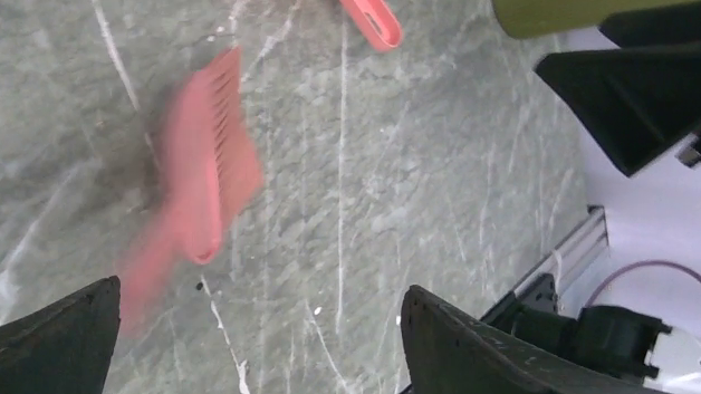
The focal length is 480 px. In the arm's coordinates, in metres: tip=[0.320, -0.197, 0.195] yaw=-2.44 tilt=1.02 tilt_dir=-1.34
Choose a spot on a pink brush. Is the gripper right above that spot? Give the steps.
Pink brush: at (227, 175)
Spot straight below the gripper: (95, 256)
Offset right in the picture ≈ 0.085 m
Offset up in the picture ≈ 0.054 m
Picture right, in the arm's axes = (cos(yaw), sin(yaw)) = (cos(-2.44), sin(-2.44)) = (-0.764, -0.645)
Picture up, in the arm's axes = (-sin(yaw), cos(yaw)) = (0.645, -0.764)
Move = offset right * picture right + offset up * picture up = 0.085 * (-0.764, -0.645) + 0.054 * (0.645, -0.764) = (-0.030, -0.096) m
Target = tip + move = (0.320, -0.197) + (-0.030, -0.096) = (0.290, -0.293) m
Length of the move = sqrt((-0.030)^2 + (-0.096)^2) = 0.101 m
Lined up (within 0.02 m)? 0.101 >= 0.02, so no
